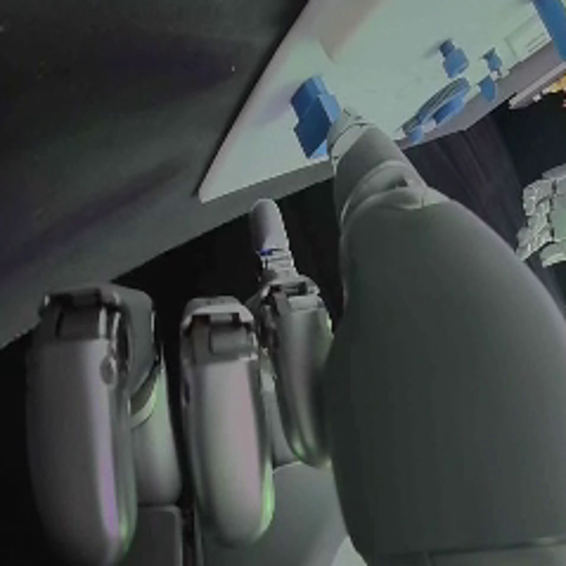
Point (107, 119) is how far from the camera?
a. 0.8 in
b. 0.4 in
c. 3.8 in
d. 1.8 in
c

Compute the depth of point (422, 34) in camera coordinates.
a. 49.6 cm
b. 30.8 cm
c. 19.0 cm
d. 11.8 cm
d

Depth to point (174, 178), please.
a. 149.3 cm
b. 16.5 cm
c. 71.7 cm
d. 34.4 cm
b

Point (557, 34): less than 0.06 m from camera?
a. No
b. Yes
a

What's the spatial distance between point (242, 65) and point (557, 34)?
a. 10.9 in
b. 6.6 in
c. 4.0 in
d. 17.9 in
b

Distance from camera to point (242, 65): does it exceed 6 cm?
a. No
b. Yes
b

